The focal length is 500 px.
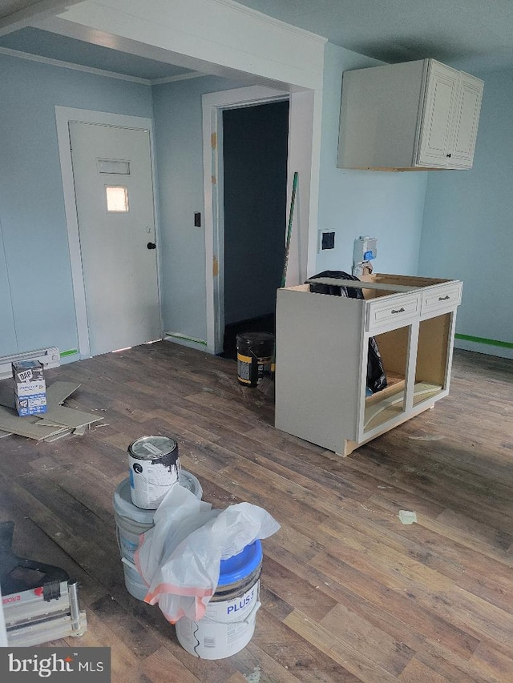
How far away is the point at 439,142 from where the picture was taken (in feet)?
11.2

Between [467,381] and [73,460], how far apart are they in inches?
118

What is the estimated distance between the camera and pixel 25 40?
335 cm

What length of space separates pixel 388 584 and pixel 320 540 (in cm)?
33

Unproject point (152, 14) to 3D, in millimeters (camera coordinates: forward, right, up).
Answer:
(2289, -478, 1507)

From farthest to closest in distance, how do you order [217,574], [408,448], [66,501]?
[408,448], [66,501], [217,574]

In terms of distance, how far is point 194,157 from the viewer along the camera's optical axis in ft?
14.4

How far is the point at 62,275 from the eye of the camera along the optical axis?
4.23 meters

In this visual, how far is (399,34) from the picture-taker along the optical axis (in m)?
3.14

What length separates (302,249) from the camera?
359 centimetres

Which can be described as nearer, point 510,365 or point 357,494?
point 357,494

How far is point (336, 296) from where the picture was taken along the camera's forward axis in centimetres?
265

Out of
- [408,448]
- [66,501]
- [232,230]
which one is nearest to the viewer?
[66,501]

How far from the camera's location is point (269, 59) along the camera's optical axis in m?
2.93

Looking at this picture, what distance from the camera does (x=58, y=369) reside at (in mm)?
4215

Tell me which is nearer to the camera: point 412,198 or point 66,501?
point 66,501

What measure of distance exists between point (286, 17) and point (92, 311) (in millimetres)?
2822

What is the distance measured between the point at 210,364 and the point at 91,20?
2.77 m

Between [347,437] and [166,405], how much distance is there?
4.43 feet

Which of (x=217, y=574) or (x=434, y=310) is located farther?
(x=434, y=310)

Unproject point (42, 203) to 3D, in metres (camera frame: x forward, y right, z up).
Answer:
(4.00, -1.73, 1.11)

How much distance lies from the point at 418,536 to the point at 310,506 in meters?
0.49

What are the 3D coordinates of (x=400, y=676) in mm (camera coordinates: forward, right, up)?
(1521, 441, -1028)
